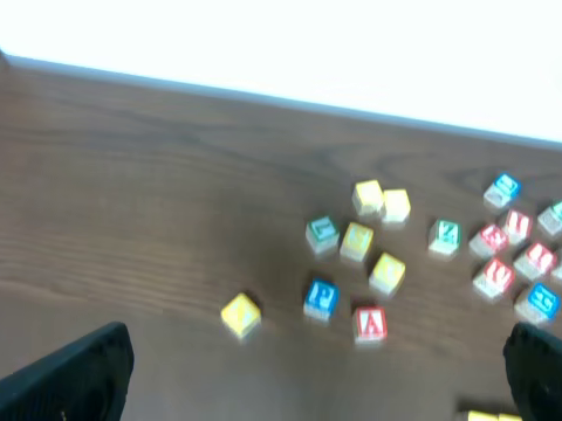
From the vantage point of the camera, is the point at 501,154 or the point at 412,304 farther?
the point at 501,154

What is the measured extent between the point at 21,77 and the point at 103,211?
0.283 m

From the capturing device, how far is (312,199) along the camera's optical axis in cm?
50.0

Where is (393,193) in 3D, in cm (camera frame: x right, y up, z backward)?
(14.3, 2.1, -47.0)

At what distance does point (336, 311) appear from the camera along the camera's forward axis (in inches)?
16.79

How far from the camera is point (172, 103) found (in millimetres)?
580

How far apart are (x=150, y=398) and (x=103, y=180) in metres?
0.275

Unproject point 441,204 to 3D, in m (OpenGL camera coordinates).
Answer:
(0.219, 0.009, -0.501)

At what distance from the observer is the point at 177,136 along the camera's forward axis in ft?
1.801

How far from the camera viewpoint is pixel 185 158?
0.529 metres

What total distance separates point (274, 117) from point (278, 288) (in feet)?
0.861

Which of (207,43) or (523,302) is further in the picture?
(207,43)

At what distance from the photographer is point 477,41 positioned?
0.455 m

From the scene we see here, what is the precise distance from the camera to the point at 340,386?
1.275ft

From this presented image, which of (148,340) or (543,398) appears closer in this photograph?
(543,398)

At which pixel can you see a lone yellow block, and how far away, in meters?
(240, 315), 0.395 meters

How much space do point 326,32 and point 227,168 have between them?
0.723 ft

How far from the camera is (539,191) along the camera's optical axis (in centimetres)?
51.4
